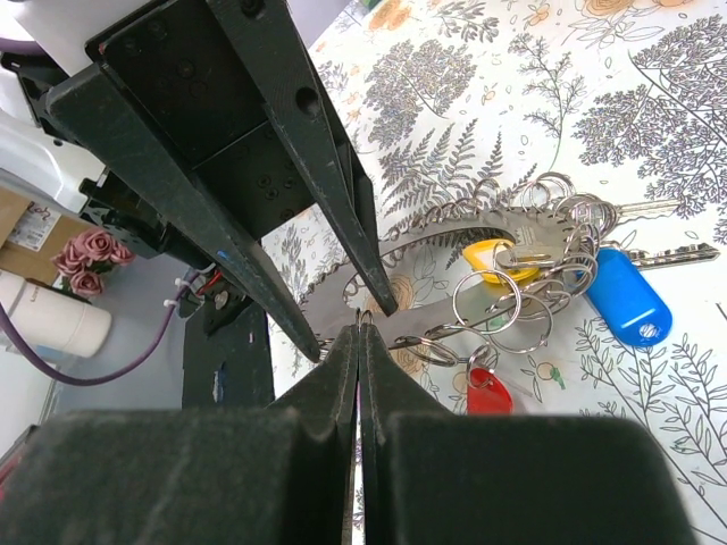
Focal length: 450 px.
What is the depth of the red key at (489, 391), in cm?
19.8
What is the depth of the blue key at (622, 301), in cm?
17.4
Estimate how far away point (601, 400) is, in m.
0.179
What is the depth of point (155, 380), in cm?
48.2
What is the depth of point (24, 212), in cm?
82.0
